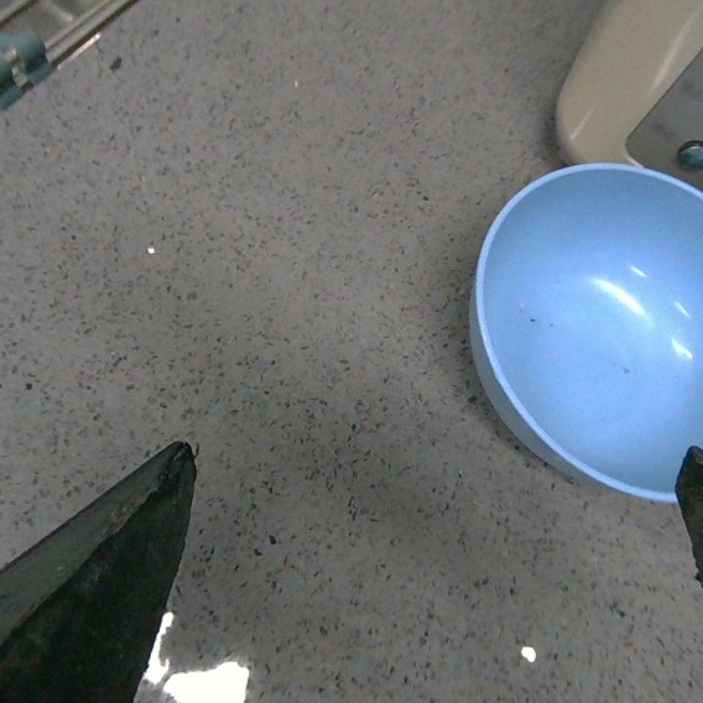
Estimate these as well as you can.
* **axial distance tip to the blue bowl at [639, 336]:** 16.0 centimeters
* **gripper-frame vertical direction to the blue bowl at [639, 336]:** down
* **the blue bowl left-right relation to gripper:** right
